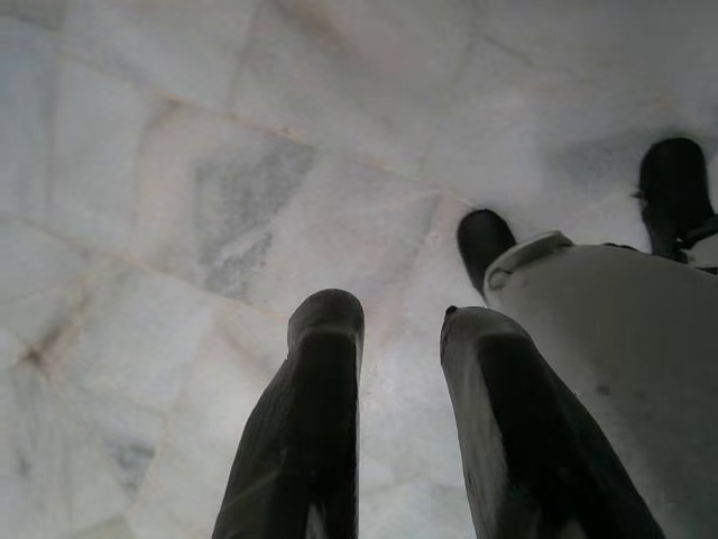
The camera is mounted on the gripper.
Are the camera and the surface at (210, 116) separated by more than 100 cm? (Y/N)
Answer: N
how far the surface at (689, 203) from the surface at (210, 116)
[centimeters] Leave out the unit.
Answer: 61.8
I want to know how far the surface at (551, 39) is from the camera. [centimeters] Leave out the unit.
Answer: 54.4
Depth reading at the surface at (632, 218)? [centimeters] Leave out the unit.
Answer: 56.9
